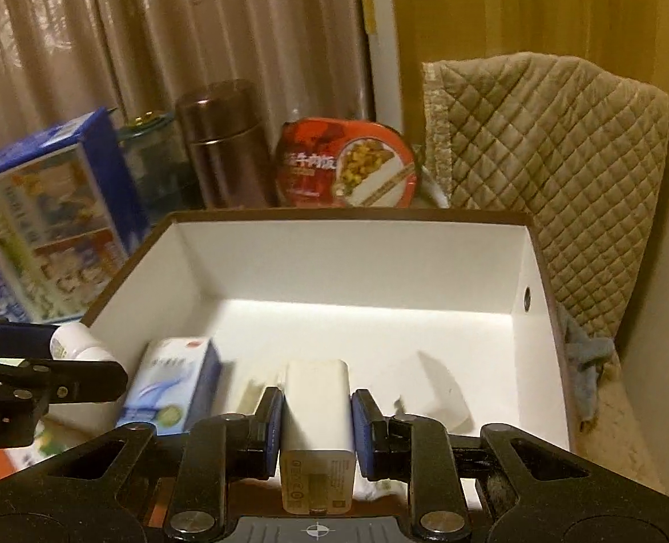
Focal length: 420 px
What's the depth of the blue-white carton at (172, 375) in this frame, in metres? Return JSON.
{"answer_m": 0.336}
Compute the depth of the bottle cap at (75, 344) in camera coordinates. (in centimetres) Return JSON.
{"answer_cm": 17.6}
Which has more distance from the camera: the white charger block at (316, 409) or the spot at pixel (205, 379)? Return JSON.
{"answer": "spot at pixel (205, 379)"}
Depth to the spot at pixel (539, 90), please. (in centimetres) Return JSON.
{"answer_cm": 51.1}
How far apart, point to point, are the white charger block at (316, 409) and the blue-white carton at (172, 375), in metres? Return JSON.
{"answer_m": 0.256}
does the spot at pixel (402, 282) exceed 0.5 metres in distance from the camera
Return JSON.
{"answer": false}
